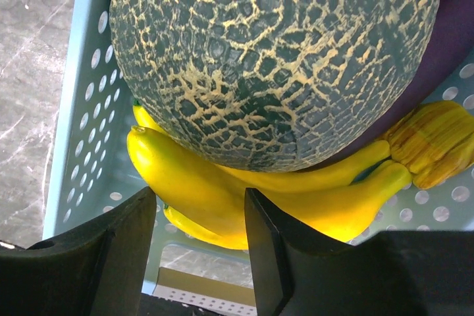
1. Fingertips to the perforated light blue basket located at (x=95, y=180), what's the distance? [inches]
approx. 2.9 inches
2. Lateral offset, tool tip to the dark-green netted melon? [inches]
right 0.8 inches
